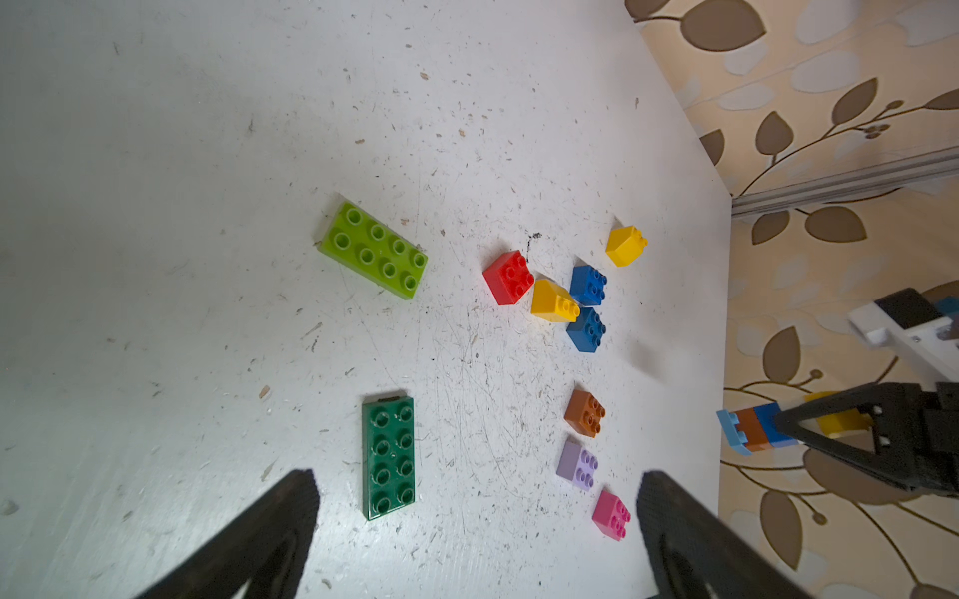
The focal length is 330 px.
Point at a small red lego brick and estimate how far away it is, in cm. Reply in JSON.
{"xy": [507, 275], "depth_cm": 26.5}
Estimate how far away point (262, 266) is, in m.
0.179
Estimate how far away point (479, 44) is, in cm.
28.7
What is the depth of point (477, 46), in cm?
28.6
